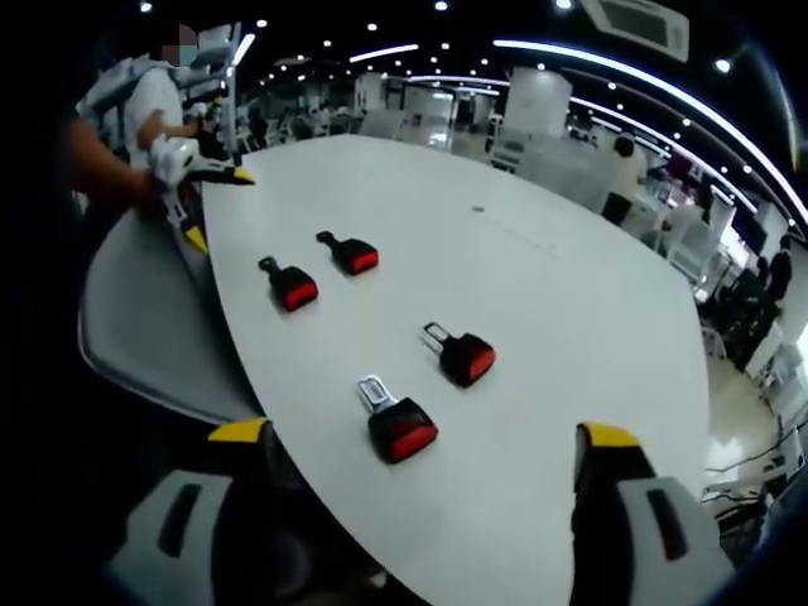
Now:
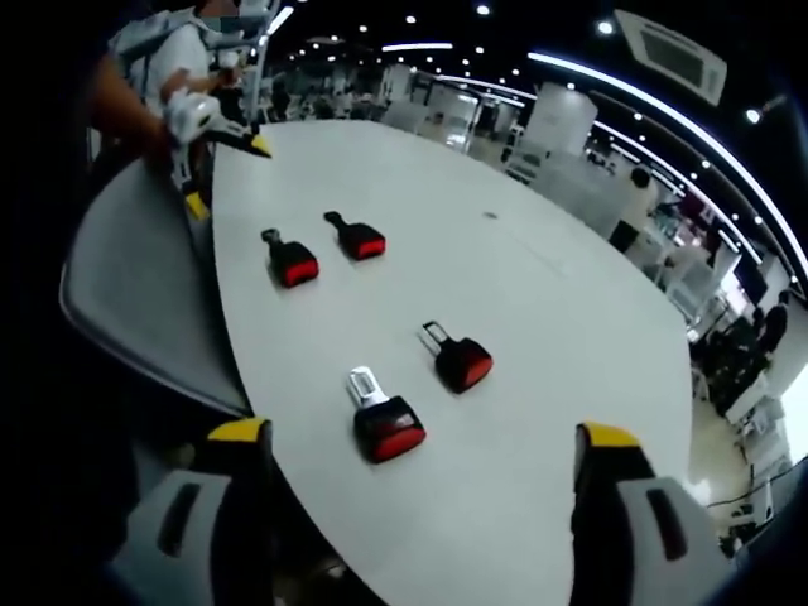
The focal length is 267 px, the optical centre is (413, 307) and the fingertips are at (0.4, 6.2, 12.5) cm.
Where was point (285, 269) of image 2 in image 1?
[286, 294]
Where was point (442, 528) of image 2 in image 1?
[464, 520]
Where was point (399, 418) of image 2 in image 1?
[410, 418]
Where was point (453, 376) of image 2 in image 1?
[459, 372]
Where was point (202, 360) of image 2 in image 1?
[220, 389]
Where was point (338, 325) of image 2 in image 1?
[343, 339]
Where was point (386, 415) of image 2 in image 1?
[398, 417]
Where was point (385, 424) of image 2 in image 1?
[398, 425]
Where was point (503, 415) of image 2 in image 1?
[511, 404]
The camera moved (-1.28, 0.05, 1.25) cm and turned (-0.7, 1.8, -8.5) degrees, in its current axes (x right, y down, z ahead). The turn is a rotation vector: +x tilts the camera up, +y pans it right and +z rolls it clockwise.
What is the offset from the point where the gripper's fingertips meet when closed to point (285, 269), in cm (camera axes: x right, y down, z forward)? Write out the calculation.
Match in image 1: (286, 294)
Lens distortion: small
With the camera's turn undone = (286, 294) rotated by (0.7, -1.8, 8.5) degrees = (279, 271)
Parallax in x = 279 - 285 = -6 px, too small to triangulate
Estimated depth ~ 29.5 cm
Right of the camera ~ -15.4 cm
Down from the camera ~ -4.6 cm
Offset = (right, down, depth) - fingertips = (-15.4, -4.6, 29.5) - (0.4, 6.2, 12.5) = (-15.8, -10.8, 17.0) cm
If I closed now, would that point be between the fingertips? no
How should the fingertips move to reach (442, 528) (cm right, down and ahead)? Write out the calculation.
Match in image 1: (464, 520)
Lens distortion: too large to triangulate
Estimated depth ~ 16.3 cm
Right of the camera ~ 2.4 cm
Down from the camera ~ 18.2 cm
Offset = (right, down, depth) - fingertips = (2.4, 18.2, 16.3) - (0.4, 6.2, 12.5) = (2.0, 12.0, 3.8) cm
If I closed now, would that point be between the fingertips? no
